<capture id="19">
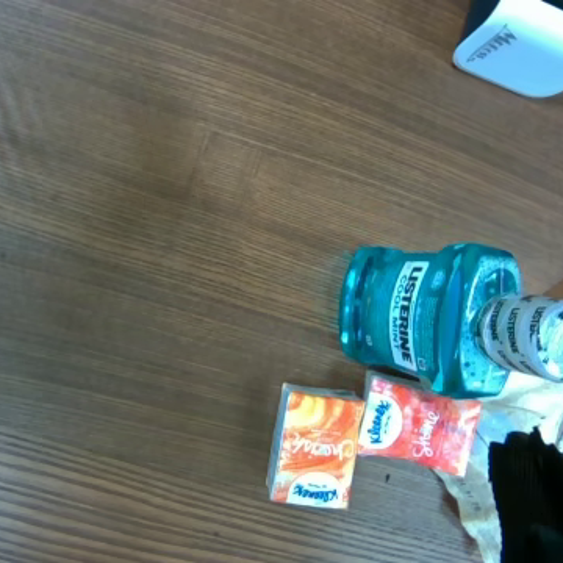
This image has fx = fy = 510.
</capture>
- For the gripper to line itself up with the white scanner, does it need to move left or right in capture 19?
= right
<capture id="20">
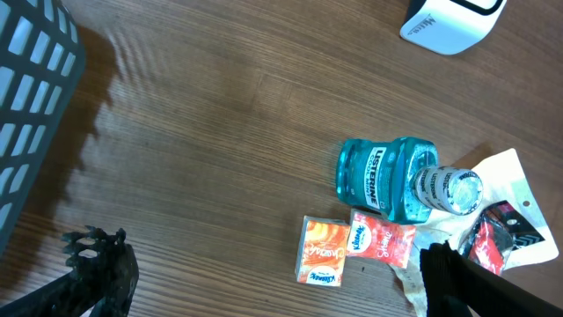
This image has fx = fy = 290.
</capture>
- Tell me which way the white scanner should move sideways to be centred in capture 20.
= left
